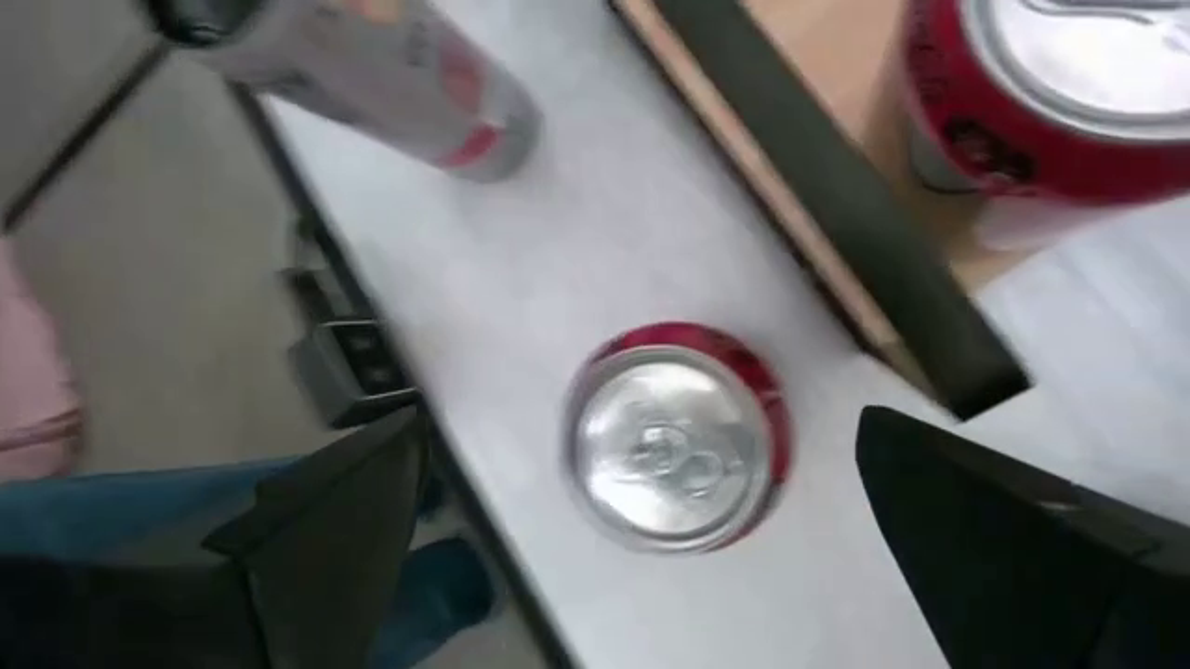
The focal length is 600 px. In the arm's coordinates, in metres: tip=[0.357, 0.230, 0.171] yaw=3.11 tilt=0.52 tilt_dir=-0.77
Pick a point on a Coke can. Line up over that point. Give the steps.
Coke can: at (679, 430)
Spot straight below the gripper: (705, 405)
Error right in the picture ≈ -0.007 m
Error up in the picture ≈ -0.006 m
Picture right, in the arm's axes = (cos(yaw), sin(yaw)) = (cos(3.11), sin(3.11)) = (-1.000, 0.032)
Picture up, in the arm's axes = (-sin(yaw), cos(yaw)) = (-0.032, -1.000)
Move = error right · picture right + error up · picture up = -0.007 · (-1.000, 0.032) + (-0.006) · (-0.032, -1.000) = (0.007, 0.006) m
Target = tip + move = (0.357, 0.230) + (0.007, 0.006) = (0.364, 0.236) m
Distance to move = √(0.007² + 0.006²) = 0.009 m
Already lined up (within 0.02 m)? 0.009 < 0.02, so yes
